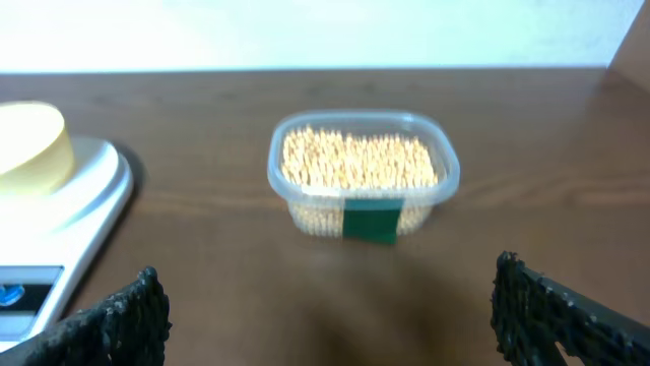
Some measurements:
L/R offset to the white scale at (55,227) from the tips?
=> 0.23 meters left.
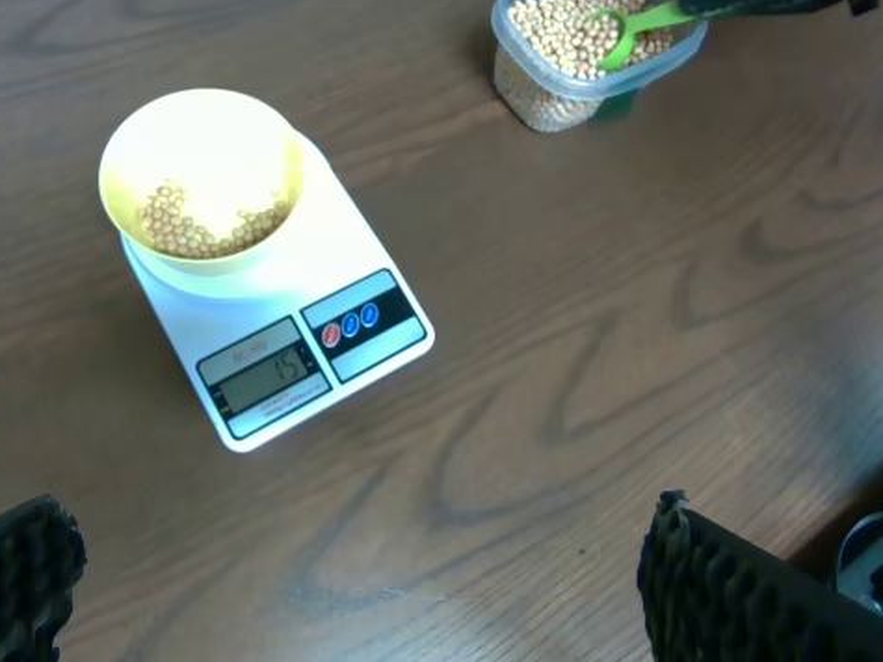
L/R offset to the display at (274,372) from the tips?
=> 0.06 meters left.
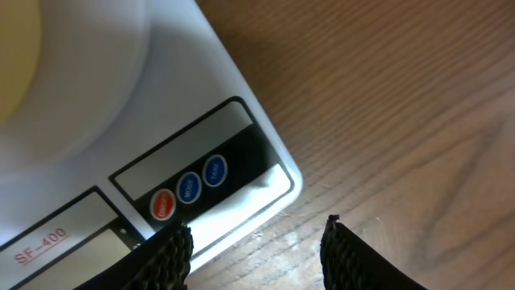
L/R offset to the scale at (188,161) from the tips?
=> 0.03 meters left.
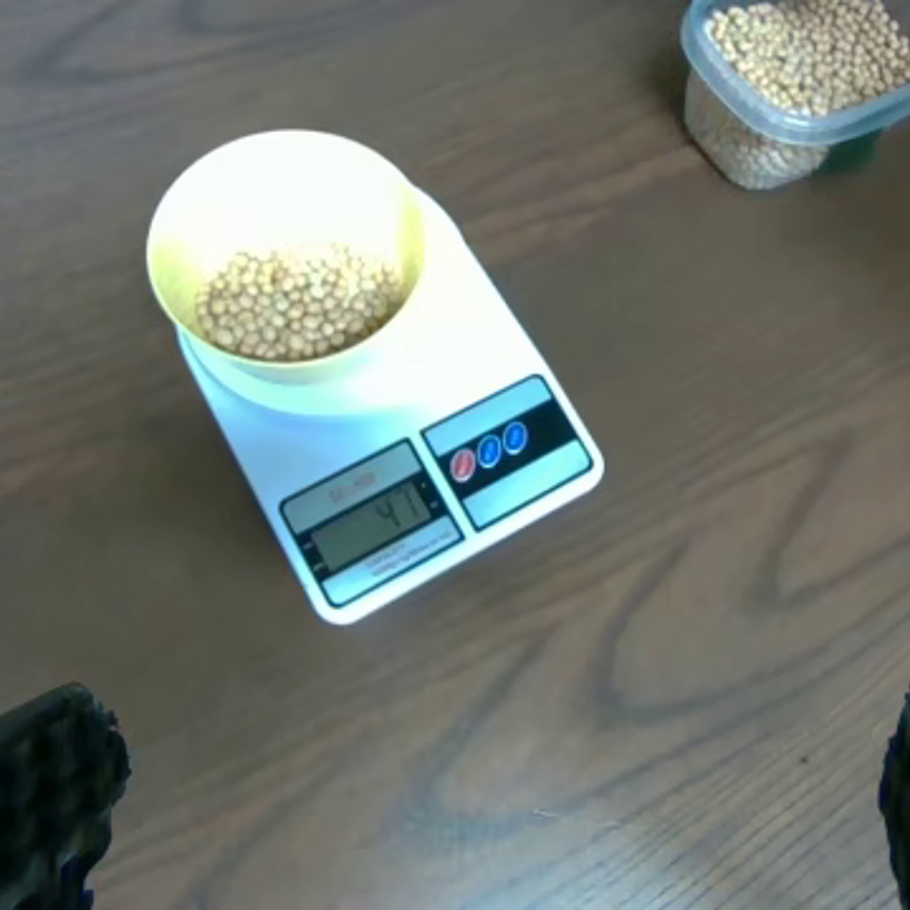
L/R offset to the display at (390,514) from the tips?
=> 0.05 meters left.
